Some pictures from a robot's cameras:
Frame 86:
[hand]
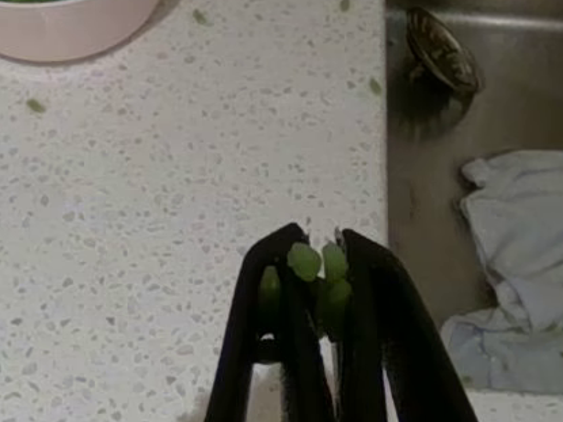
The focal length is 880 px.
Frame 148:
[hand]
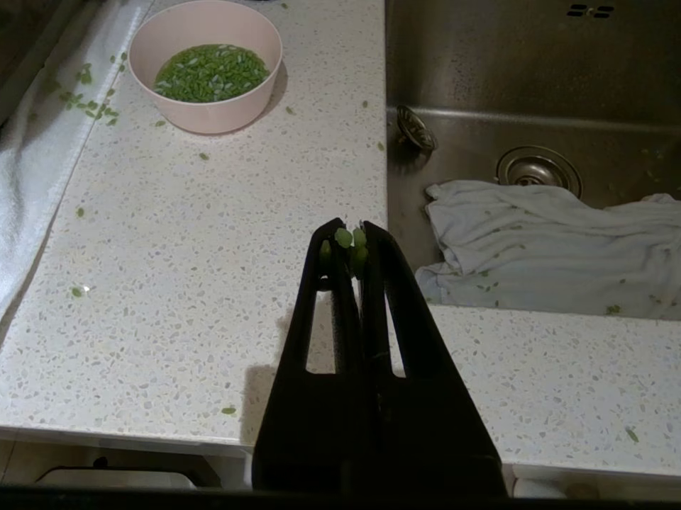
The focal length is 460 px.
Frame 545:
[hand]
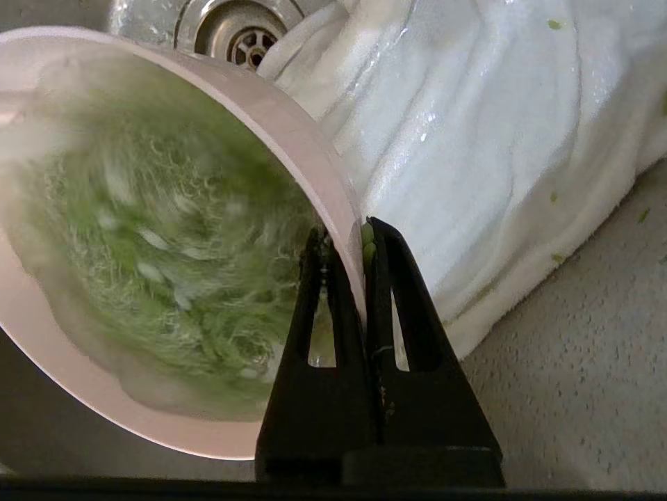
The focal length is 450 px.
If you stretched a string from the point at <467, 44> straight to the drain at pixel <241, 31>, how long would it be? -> They're about 7.1 inches apart.
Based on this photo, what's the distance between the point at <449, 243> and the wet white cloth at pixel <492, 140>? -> Estimated: 2.7 inches.
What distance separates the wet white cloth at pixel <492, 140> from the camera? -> 11.1 inches from the camera.
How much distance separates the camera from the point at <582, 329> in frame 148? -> It's about 12.6 inches away.
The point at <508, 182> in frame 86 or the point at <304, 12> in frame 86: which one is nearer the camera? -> the point at <304, 12> in frame 86
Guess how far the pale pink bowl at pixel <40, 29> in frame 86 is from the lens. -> Around 14.3 inches.
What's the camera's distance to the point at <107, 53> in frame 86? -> Roughly 15.5 inches from the viewpoint.
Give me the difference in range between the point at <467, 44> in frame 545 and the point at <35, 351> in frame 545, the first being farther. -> Around 4.8 inches, I think.
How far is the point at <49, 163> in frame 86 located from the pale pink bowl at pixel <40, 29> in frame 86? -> My estimate is 2.2 inches.
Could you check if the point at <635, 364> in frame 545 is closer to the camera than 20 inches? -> yes
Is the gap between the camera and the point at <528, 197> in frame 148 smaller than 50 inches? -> yes
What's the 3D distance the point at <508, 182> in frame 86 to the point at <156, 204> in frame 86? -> Around 13.7 inches, point to point.
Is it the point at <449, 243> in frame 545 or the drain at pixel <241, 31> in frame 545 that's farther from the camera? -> The drain at pixel <241, 31> in frame 545, it's more distant.
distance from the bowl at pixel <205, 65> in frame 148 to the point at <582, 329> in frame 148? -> Best guess: 14.2 inches.
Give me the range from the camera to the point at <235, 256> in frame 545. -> I'd estimate 6.2 inches.
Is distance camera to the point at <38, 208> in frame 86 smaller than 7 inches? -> no
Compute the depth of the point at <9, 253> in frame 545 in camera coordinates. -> I'd estimate 6.5 inches.
